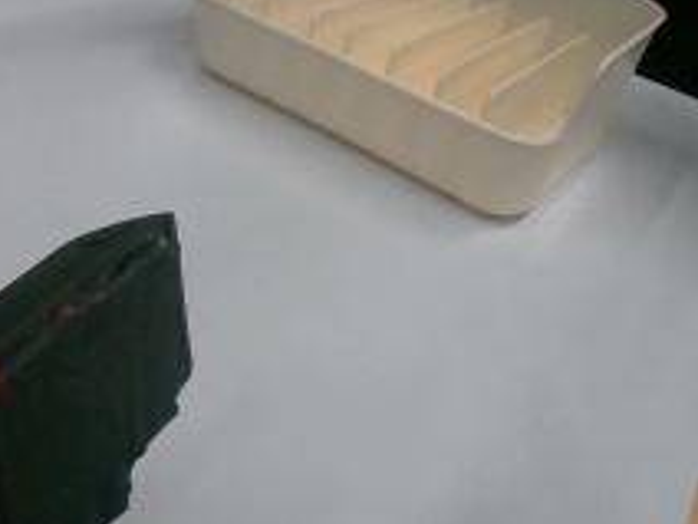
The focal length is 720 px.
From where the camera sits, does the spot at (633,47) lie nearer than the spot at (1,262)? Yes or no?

No.

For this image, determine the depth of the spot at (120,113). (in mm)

367 millimetres.

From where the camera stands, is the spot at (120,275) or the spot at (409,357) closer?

The spot at (120,275).

